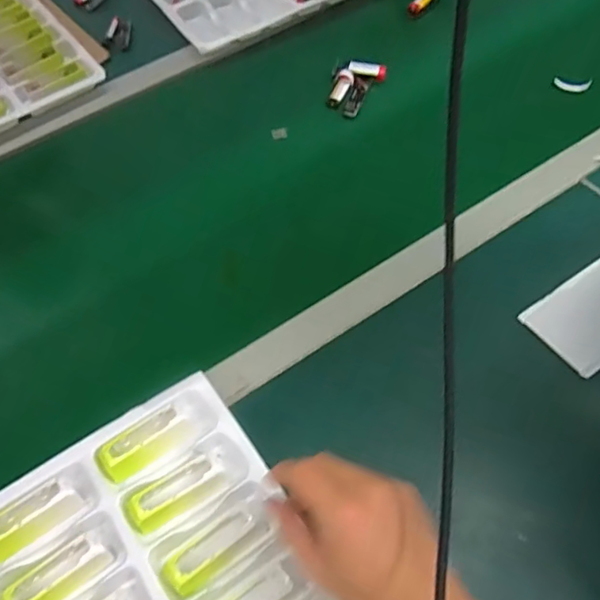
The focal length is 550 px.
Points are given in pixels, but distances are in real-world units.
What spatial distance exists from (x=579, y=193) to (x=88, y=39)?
0.660 metres

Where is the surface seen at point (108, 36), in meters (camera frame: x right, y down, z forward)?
(-0.272, -0.370, 0.779)

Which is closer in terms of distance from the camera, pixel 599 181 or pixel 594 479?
pixel 594 479

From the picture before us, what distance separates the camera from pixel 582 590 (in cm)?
39.7

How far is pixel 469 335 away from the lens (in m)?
0.524

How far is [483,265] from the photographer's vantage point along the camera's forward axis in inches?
22.12

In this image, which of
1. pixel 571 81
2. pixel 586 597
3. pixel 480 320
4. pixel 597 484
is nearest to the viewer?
pixel 586 597

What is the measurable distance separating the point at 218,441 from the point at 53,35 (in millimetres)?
625

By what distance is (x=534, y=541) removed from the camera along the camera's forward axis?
0.422m

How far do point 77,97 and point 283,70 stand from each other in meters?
0.270

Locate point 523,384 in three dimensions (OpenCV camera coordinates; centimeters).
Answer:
(19.5, 7.5, 48.9)

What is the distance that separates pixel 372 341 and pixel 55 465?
0.308 metres

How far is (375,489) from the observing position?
13.14 inches

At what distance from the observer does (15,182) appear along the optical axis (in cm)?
67.4

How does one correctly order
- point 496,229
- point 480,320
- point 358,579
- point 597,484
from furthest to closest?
1. point 496,229
2. point 480,320
3. point 597,484
4. point 358,579

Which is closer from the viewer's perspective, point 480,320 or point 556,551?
point 556,551

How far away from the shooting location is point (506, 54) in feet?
2.402

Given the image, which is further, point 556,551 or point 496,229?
point 496,229

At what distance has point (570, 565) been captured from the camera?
40.5 centimetres

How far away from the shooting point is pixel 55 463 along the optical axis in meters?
0.436

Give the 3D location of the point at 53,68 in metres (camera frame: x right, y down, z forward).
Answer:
(-0.326, -0.303, 0.721)

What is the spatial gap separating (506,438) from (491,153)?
0.347 metres

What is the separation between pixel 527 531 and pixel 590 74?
0.562 meters
